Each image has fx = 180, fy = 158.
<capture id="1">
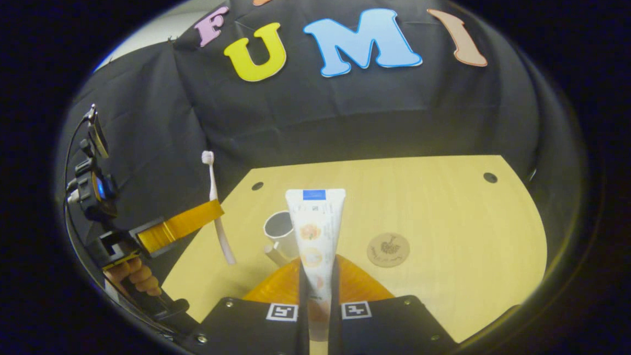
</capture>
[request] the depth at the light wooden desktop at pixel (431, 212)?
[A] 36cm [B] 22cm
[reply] A
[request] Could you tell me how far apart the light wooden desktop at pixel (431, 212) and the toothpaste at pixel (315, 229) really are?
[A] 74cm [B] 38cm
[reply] B
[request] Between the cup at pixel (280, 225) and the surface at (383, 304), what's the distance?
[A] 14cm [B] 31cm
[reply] B
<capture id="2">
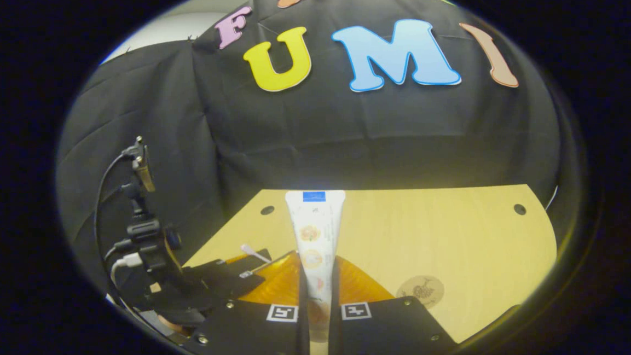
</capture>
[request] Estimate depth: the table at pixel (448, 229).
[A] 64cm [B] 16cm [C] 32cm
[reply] C
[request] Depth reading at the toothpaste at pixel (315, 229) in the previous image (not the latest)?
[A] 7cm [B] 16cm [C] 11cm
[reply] C
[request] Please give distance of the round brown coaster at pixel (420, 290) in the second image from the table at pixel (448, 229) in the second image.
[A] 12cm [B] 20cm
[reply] B
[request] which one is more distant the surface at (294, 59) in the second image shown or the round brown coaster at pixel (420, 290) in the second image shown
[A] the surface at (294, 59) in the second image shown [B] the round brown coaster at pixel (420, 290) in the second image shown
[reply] A
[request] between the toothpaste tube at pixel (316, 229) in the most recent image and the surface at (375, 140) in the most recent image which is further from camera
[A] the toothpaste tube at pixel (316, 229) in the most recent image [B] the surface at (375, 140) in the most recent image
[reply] B
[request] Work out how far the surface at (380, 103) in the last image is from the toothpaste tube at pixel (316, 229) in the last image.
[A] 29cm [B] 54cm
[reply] B
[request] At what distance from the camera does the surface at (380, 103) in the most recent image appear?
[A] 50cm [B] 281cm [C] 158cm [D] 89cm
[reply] A
